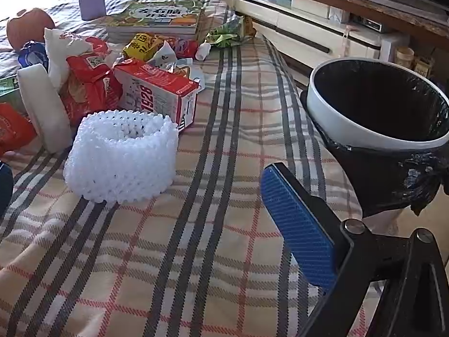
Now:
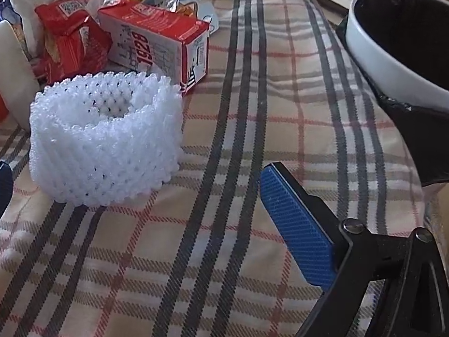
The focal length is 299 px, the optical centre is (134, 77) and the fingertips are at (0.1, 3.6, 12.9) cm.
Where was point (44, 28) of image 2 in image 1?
[70, 74]
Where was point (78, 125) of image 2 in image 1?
[113, 139]
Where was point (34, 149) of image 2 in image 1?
[74, 157]
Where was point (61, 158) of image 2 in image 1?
[99, 160]
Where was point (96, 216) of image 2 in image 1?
[110, 213]
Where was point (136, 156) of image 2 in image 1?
[148, 164]
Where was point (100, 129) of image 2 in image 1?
[127, 143]
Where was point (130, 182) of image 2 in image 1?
[141, 185]
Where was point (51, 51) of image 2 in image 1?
[74, 93]
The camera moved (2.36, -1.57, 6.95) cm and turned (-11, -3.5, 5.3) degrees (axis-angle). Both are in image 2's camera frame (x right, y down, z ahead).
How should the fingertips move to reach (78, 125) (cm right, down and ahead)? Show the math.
Match in image 1: (113, 139)
Lens distortion: small
With the camera's turn undone = (113, 139) rotated by (11, 3.5, -5.3) degrees = (135, 82)
Shift in x = 135 - 78 = 57 px
Pixels from centre = 135 - 134 = 1 px
Depth = (focal length * move right - pixels from centre * move ahead) / shift = (299 * 2.36 - 1 * 6.95) / 57 = (705.64 - 6.95) / 57 = 698.69 / 57 = 12.3 cm
Right of the camera = (x - centre x) * depth / focal length = (78 - 134) * 12.3 / 299 = -2.3 cm
Down from the camera = (y - centre y) * depth / focal length = (125 - 77) * 12.3 / 299 = 2.0 cm
From the fingertips = (right, down, depth) - fingertips = (-2.3, 2.0, 12.3) - (0.1, 3.6, 12.9) = (-2.4, -1.6, -0.6) cm
Between the fingers? maybe
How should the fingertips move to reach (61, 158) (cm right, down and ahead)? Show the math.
Match in image 1: (99, 160)
Lens distortion: small
With the camera's turn undone = (99, 160) rotated by (11, 3.5, -5.3) degrees = (123, 102)
Shift in x = 123 - 61 = 62 px
Pixels from centre = 123 - 134 = -11 px
Depth = (focal length * move right - pixels from centre * move ahead) / shift = (299 * 2.36 - (-11) * 6.95) / 62 = (705.64 - (-76.45)) / 62 = 782.09 / 62 = 12.6 cm
Right of the camera ~ -3.2 cm
Down from the camera ~ 3.6 cm
From the fingertips = (right, down, depth) - fingertips = (-3.2, 3.6, 12.6) - (0.1, 3.6, 12.9) = (-3.3, 0.0, -0.3) cm
Between the fingers? maybe
